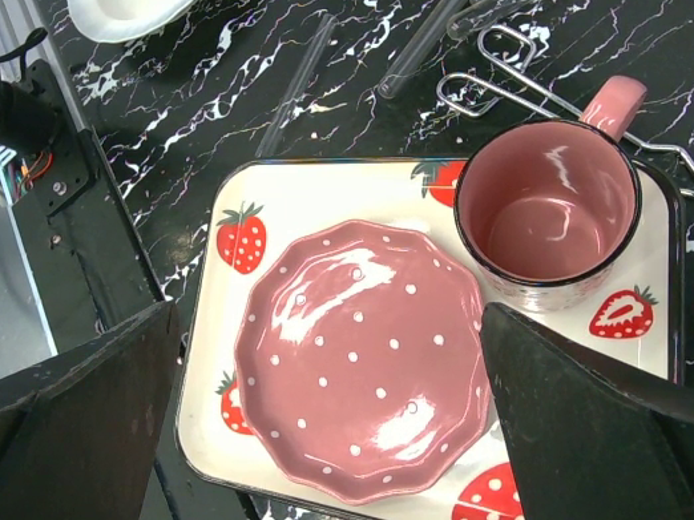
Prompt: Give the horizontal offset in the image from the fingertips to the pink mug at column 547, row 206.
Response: Right: 14.9 centimeters

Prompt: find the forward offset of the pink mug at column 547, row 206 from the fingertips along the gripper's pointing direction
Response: Around 17.0 centimeters

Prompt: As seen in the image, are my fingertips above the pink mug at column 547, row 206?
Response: No

